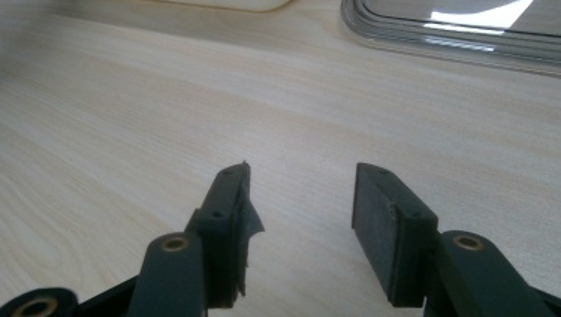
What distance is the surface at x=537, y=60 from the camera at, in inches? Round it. It's 6 inches away.
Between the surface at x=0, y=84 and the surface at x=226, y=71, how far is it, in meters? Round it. Looks like 0.23 meters.
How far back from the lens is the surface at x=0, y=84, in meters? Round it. Somewhere near 0.29 meters.
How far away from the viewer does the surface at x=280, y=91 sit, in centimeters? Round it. I'd estimate 18 centimeters.
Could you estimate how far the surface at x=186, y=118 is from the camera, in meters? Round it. Its depth is about 0.19 meters.
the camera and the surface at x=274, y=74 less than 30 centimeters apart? yes
